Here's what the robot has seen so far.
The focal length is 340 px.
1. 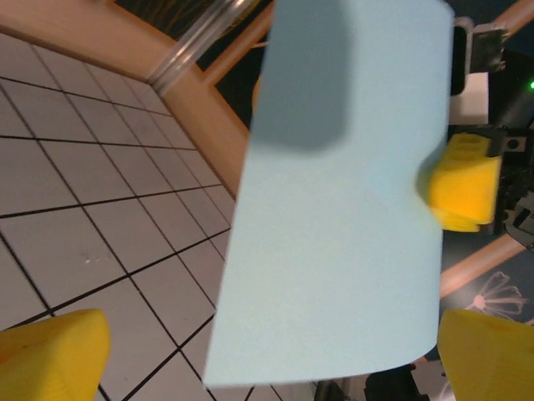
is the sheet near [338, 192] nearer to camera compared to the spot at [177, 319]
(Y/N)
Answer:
Y
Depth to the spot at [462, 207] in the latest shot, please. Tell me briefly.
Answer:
It's roughly 16.2cm from the lens.
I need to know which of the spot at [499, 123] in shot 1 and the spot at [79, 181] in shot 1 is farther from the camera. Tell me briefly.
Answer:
The spot at [79, 181] in shot 1.
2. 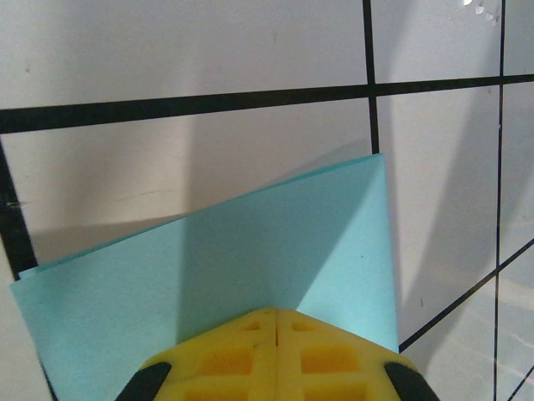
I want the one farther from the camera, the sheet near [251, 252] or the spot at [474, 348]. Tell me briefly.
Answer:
That's the spot at [474, 348].
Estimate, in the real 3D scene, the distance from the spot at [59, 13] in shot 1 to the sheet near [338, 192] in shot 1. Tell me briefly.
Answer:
It's about 62.5cm.
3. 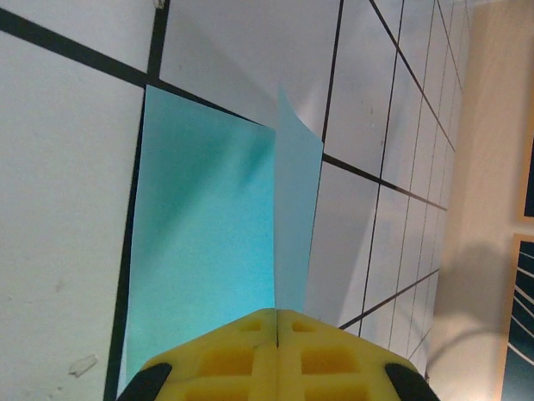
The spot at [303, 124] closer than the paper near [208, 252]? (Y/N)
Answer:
N
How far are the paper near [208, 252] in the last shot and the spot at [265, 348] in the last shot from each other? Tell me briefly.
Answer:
About 4.6cm.
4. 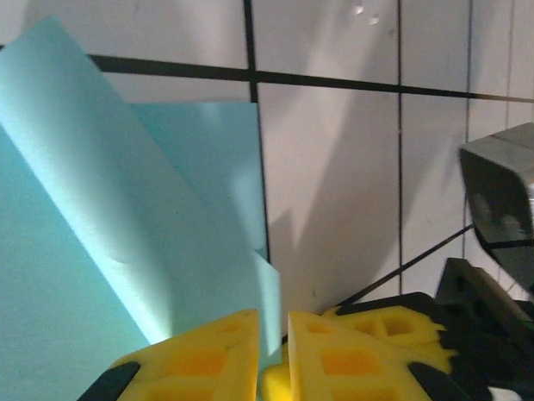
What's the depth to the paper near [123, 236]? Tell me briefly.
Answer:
The camera is 8.5cm from the paper near [123, 236].
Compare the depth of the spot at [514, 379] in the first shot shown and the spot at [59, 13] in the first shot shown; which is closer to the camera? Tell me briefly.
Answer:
The spot at [514, 379] in the first shot shown, it seems.
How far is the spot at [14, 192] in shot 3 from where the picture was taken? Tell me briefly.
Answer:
I'd say 6.5cm.
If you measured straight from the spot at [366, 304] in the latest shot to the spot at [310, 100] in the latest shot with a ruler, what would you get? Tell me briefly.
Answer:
The distance is about 8.5cm.
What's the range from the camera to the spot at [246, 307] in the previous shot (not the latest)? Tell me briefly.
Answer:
Depth: 12.9cm.
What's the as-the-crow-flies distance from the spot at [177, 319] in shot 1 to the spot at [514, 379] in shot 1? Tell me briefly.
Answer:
That's roughly 38.5cm.
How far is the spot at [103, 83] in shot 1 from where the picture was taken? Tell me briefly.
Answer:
Roughly 62.7cm.
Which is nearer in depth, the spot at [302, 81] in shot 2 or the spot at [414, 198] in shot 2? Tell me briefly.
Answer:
Closer: the spot at [302, 81] in shot 2
